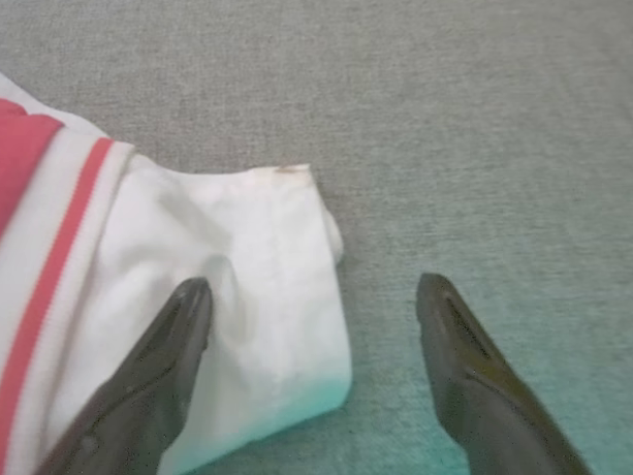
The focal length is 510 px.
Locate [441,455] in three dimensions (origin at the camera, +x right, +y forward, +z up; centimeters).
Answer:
(2.7, 10.7, -4.6)

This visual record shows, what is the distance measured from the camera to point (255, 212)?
12.7cm

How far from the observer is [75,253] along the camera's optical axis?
0.335ft

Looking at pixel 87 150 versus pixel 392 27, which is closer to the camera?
pixel 87 150

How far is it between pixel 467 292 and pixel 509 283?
0.036 ft

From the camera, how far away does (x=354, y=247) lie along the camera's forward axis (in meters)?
0.131

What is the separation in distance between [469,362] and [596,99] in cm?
11.5

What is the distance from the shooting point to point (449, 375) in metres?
0.082

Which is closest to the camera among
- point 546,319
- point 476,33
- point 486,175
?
point 546,319

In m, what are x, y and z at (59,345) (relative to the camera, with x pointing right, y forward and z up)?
(-0.047, 0.091, -0.020)

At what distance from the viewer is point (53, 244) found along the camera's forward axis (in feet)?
0.335

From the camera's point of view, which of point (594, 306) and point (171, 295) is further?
point (594, 306)

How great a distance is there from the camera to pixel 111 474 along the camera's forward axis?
0.217 feet

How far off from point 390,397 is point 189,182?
0.072 m

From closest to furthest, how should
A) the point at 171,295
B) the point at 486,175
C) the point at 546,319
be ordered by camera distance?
1. the point at 171,295
2. the point at 546,319
3. the point at 486,175

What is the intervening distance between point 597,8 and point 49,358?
0.201m

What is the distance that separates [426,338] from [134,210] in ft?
0.221

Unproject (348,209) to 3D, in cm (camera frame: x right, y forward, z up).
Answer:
(0.9, 13.7, 0.8)

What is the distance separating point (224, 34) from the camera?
0.580 ft

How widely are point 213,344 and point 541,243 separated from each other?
8.6 centimetres

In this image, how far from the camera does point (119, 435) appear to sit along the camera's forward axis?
0.071m

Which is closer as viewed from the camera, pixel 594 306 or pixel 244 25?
pixel 594 306

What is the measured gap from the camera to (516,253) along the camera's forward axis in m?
0.130
